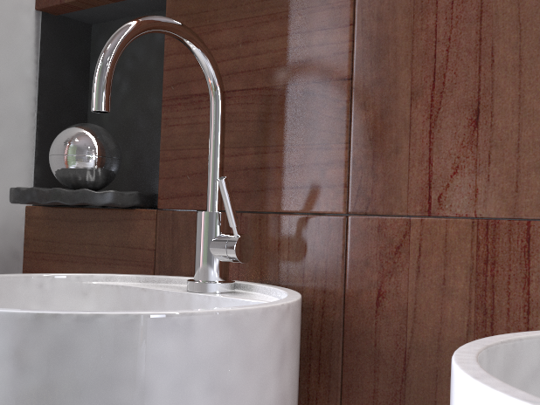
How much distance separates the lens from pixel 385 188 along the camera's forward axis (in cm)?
84

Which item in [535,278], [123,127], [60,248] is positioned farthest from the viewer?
[123,127]

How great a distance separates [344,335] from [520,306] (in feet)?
0.69

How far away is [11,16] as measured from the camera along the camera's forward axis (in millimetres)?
1250

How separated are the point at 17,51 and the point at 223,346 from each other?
793mm

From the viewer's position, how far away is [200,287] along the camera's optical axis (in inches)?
35.7

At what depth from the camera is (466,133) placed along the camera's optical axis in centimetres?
78

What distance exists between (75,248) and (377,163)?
54 cm

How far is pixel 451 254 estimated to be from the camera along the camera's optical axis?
0.78 m

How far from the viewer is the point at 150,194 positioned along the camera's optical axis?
3.69 ft

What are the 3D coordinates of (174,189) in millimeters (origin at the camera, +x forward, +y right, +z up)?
(1051, -128, 17)

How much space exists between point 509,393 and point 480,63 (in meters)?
0.48

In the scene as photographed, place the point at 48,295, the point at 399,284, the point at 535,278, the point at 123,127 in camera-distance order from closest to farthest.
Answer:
1. the point at 535,278
2. the point at 399,284
3. the point at 48,295
4. the point at 123,127

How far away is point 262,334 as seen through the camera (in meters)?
0.69

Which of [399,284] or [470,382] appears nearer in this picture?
[470,382]

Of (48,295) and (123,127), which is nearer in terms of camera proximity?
(48,295)

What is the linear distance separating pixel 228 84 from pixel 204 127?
7 centimetres

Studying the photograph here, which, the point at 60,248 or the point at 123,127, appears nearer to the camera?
the point at 60,248

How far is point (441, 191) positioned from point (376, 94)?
136 mm

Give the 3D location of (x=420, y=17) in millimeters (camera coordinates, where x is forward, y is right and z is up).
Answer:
(816, 160, 197)

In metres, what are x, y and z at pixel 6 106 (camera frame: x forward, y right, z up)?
(1.24, -0.41, 0.15)

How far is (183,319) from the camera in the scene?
63 centimetres

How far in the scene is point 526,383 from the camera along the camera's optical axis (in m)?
0.55
